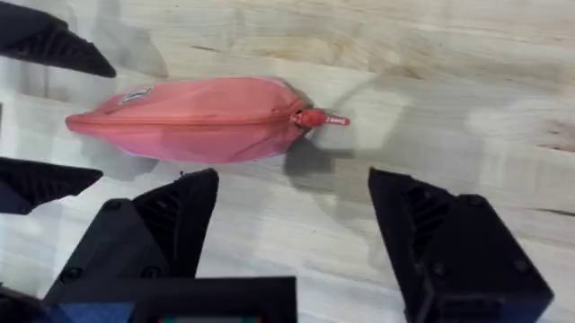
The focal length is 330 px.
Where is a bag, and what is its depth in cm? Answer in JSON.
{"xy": [230, 119], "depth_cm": 28.7}
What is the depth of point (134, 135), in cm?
29.8
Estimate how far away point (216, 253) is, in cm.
40.2
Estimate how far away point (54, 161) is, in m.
0.44
